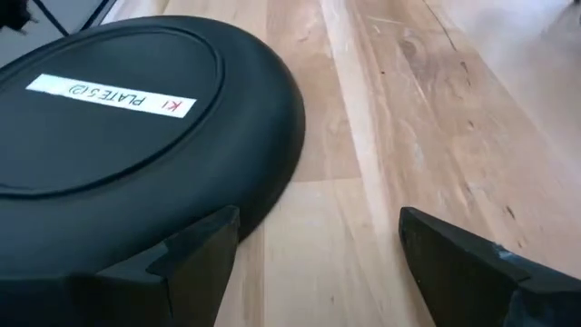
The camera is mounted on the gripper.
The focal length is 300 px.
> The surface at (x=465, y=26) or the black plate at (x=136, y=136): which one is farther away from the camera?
surface at (x=465, y=26)
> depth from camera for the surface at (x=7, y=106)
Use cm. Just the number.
13.0
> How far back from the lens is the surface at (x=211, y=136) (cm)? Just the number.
11.5
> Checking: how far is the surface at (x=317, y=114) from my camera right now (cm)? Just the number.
15.8
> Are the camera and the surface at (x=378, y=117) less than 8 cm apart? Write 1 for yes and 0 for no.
0
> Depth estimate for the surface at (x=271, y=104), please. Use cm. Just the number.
13.2
